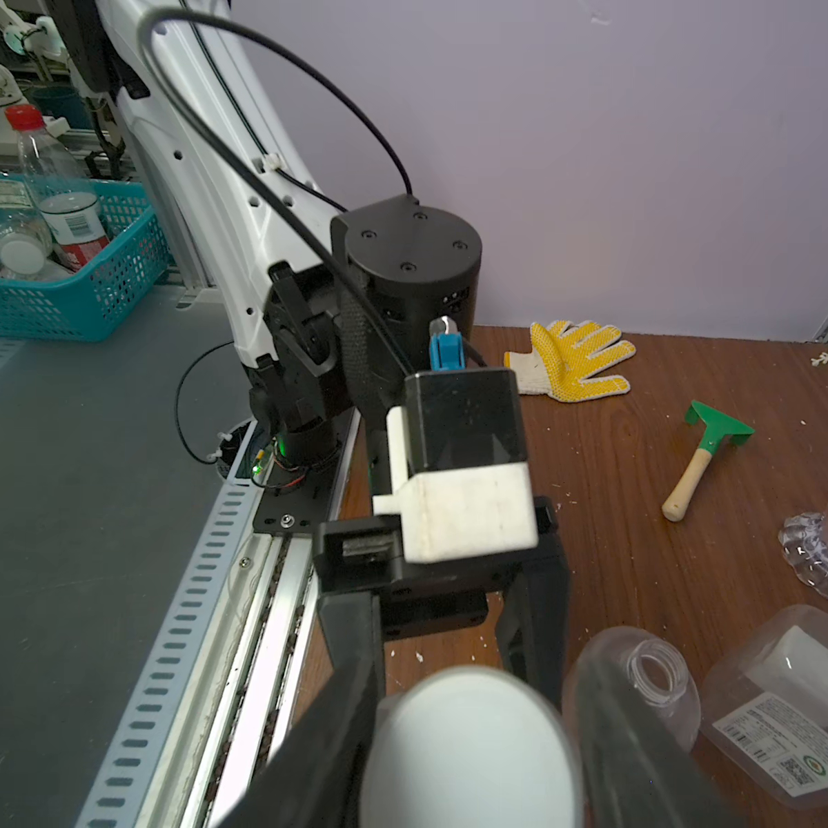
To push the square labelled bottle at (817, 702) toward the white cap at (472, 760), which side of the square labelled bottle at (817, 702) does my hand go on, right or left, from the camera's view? right
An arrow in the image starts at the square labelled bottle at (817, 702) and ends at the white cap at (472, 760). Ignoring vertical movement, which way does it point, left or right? left
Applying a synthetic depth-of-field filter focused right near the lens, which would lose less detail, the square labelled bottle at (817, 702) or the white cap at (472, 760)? the white cap
